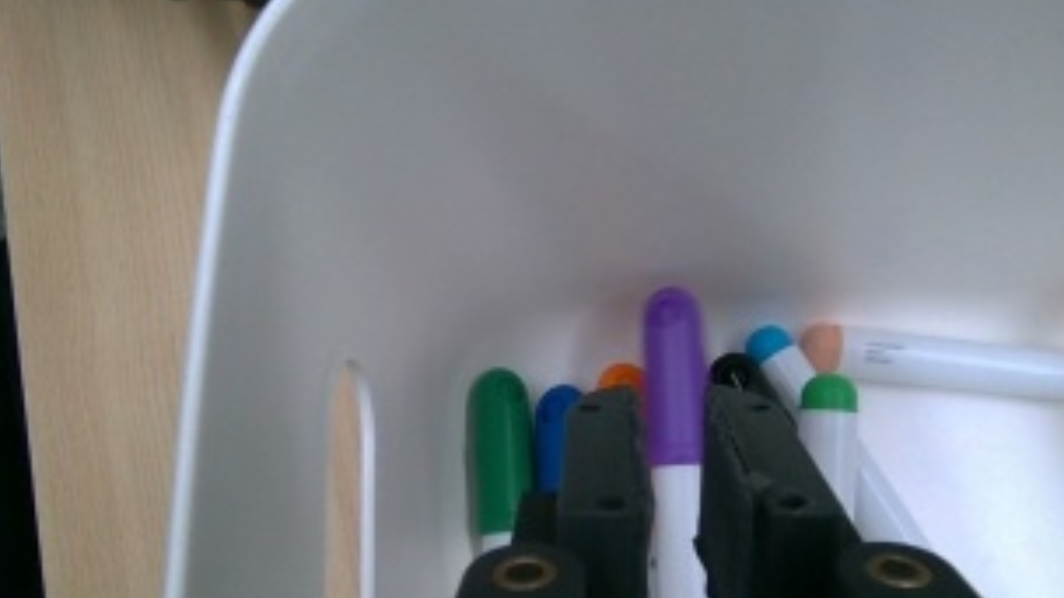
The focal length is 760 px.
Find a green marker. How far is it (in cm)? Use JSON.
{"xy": [498, 417], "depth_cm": 20.6}
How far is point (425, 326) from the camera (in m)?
0.169
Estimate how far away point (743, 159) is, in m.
0.154
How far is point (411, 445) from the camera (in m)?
0.166
